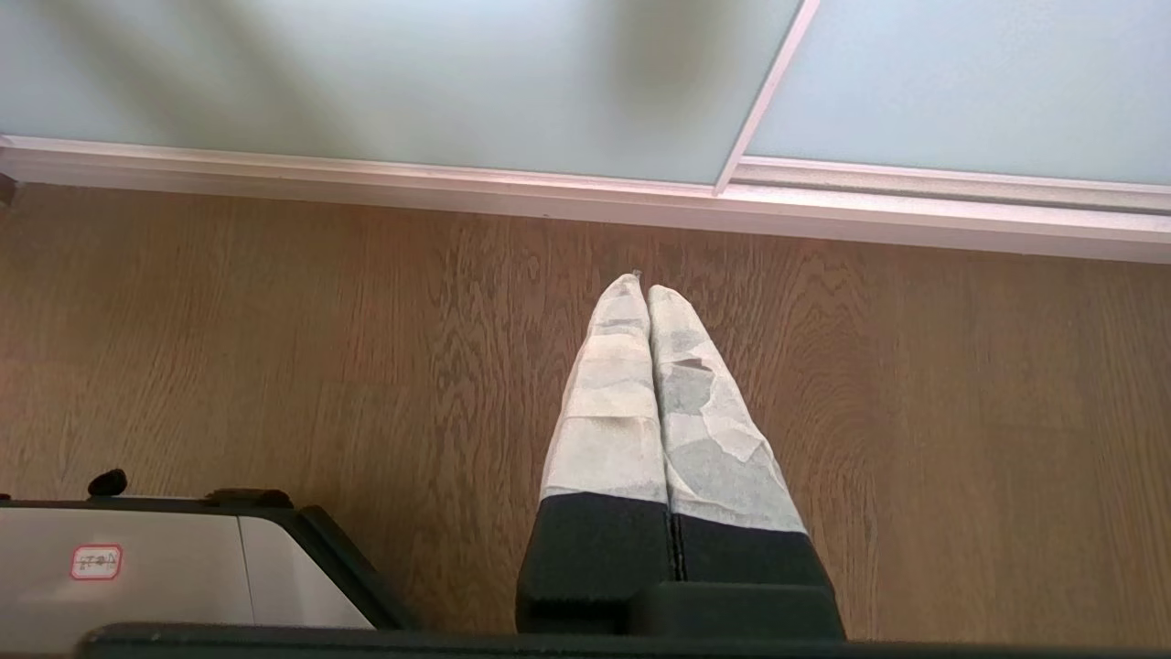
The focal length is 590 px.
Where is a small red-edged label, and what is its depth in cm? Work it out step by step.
Location: (95, 561)
Endpoints: (70, 561), (121, 561)
Apparent span = 121 - 70 = 51 px
Physical span ≈ 3.5 cm
Distance from the camera = focal length * physical span / apparent span = 590 * 3.5 / 51 = 40.5 cm
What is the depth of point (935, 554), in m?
0.70
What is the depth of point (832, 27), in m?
0.43
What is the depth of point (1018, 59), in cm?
44.5
